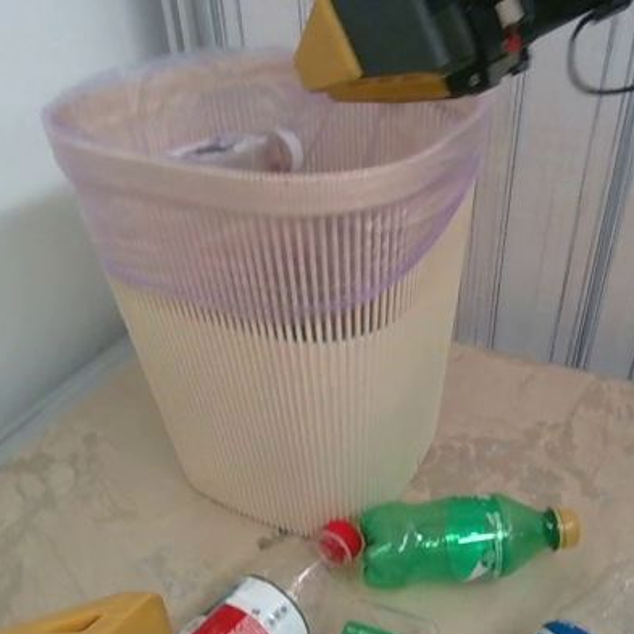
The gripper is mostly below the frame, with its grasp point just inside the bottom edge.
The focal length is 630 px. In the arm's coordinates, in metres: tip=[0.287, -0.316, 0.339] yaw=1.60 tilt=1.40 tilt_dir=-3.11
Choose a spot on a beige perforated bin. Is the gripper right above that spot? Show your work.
Beige perforated bin: pixel (286, 299)
Spot straight below the gripper: below the image
Error right in the image ~ -0.068 m
Error up in the image ~ 0.251 m
Image right, in the arm's axes = (cos(yaw), sin(yaw)) = (cos(1.60), sin(1.60)) = (-0.029, 1.000)
Image up, in the arm's axes = (-sin(yaw), cos(yaw)) = (-1.000, -0.029)
Move = error right * image right + error up * image up = -0.068 * (-0.029, 1.000) + 0.251 * (-1.000, -0.029) = (-0.249, -0.075) m
New position = tip + move = (0.287, -0.316) + (-0.249, -0.075) = (0.038, -0.391) m
Length of the move = sqrt((-0.249)**2 + (-0.075)**2) = 0.260 m
Lined up (within 0.02 m)? 0.260 >= 0.02, so no
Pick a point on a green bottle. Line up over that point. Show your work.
Green bottle: pixel (455, 539)
Spot straight below the gripper: below the image
Error right in the image ~ 0.033 m
Error up in the image ~ 0.235 m
Image right, in the arm's axes = (cos(yaw), sin(yaw)) = (cos(1.60), sin(1.60)) = (-0.029, 1.000)
Image up, in the arm's axes = (-sin(yaw), cos(yaw)) = (-1.000, -0.029)
Move = error right * image right + error up * image up = 0.033 * (-0.029, 1.000) + 0.235 * (-1.000, -0.029) = (-0.236, 0.026) m
New position = tip + move = (0.287, -0.316) + (-0.236, 0.026) = (0.051, -0.290) m
Length of the move = sqrt((-0.236)**2 + 0.026**2) = 0.237 m
Lined up before moving (within 0.02 m)? 0.237 >= 0.02, so no
